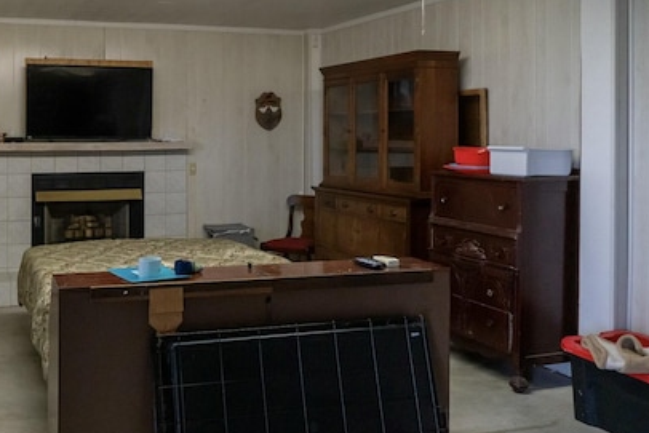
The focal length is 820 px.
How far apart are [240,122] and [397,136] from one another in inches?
87.4

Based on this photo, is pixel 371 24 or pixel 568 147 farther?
pixel 371 24

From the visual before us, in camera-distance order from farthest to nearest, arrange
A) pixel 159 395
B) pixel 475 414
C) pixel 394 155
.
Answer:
1. pixel 394 155
2. pixel 475 414
3. pixel 159 395

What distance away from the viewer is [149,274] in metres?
2.75

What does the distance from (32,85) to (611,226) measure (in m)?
4.64

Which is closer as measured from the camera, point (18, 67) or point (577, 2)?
point (577, 2)

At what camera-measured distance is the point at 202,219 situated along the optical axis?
7371mm

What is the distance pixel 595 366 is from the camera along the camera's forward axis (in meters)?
3.84

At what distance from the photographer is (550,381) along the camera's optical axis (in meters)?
4.65

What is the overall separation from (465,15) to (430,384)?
3320mm

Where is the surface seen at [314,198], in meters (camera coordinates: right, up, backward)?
(-0.09, 0.15, -7.21)

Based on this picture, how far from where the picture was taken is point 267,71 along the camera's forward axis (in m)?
7.52

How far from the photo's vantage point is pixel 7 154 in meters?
6.62

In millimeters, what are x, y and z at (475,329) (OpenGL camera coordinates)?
(861, -649, -4696)

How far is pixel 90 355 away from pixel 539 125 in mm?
3224

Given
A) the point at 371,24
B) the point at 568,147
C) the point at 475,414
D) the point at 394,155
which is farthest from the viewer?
the point at 371,24

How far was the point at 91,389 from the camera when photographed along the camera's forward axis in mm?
2659

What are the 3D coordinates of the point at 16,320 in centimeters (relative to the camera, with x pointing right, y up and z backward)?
(-227, -77, -592)

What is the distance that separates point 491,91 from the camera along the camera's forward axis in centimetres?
532

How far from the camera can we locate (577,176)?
455 centimetres

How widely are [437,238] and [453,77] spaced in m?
1.17

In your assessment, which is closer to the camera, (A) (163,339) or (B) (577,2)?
(A) (163,339)

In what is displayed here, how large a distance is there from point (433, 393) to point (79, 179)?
473cm
